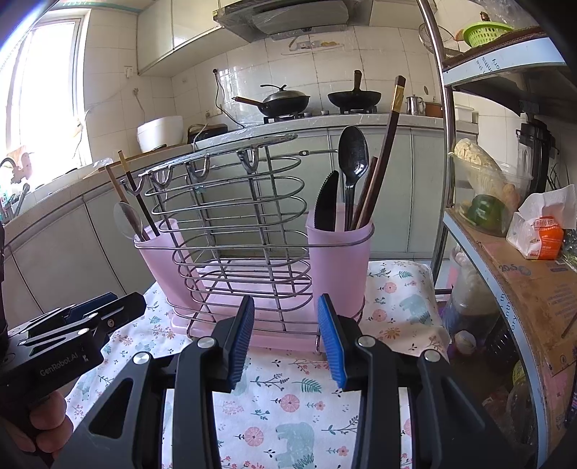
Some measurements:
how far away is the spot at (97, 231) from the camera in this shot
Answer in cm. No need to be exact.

~61 centimetres

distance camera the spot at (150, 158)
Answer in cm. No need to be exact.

~83 centimetres

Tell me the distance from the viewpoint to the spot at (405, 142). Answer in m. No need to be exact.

~0.82 metres

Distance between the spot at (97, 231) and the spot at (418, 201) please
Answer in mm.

~1395 millimetres

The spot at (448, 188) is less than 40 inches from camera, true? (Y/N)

Y

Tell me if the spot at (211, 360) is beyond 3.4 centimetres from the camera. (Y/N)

Y

